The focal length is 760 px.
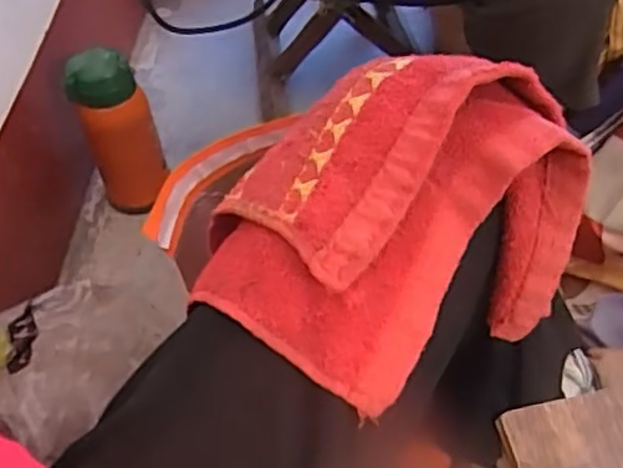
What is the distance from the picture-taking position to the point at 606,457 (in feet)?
1.24

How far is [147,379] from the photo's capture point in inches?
15.31

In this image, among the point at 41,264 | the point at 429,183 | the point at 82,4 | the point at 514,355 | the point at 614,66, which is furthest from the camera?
the point at 82,4

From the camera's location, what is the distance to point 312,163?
1.202 ft

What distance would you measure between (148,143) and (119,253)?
0.444 feet

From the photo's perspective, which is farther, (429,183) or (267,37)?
(267,37)

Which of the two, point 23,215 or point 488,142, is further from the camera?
point 23,215

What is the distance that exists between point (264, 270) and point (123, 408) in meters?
0.10

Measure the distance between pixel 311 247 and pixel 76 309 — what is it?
1.085ft

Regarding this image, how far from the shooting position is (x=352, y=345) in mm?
338

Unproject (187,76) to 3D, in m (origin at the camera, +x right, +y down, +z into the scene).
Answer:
(-0.175, -0.222, 1.078)

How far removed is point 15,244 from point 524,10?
536 mm

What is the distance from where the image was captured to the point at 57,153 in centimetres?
91.2

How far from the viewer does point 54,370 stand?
2.029ft

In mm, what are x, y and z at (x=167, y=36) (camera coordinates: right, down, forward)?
(-203, -278, 1080)

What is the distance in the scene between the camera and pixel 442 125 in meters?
0.34

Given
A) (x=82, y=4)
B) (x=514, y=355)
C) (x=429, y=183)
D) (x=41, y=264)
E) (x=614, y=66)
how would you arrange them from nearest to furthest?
(x=429, y=183) → (x=514, y=355) → (x=614, y=66) → (x=41, y=264) → (x=82, y=4)

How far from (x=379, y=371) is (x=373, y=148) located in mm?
102

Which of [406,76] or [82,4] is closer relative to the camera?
[406,76]

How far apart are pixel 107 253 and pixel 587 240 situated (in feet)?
1.76

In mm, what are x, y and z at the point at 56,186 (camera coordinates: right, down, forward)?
(-300, -56, 903)

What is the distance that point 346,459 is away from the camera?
0.37 m

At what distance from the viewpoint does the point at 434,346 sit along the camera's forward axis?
0.41 m
